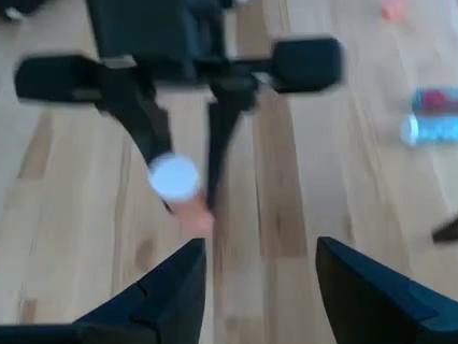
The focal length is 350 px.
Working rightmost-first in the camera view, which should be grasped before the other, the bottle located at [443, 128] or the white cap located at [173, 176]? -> the bottle
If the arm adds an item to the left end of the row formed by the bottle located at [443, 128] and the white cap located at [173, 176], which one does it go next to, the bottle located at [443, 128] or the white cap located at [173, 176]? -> the white cap
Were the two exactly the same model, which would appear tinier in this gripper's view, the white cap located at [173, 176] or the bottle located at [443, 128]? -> the bottle
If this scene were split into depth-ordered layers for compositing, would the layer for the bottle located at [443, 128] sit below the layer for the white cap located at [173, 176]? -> yes
